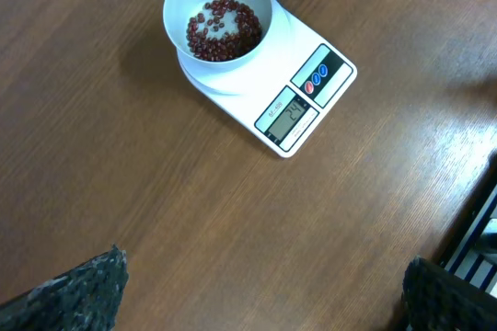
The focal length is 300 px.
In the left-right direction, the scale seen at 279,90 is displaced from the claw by 1cm right.
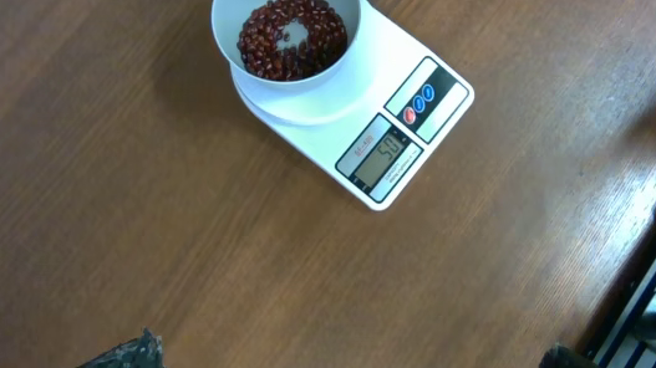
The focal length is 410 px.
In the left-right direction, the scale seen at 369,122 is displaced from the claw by 1cm right.
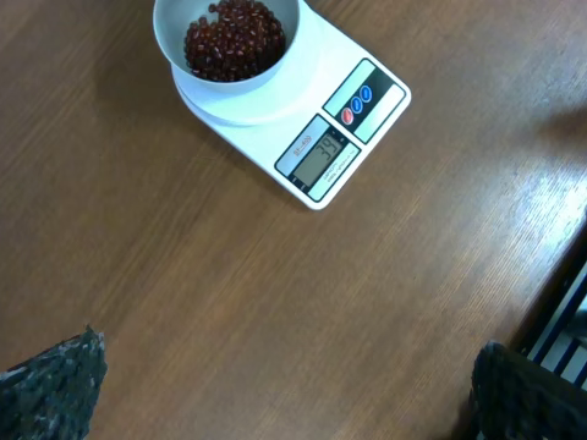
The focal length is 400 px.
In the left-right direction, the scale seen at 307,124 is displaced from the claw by 1cm right.
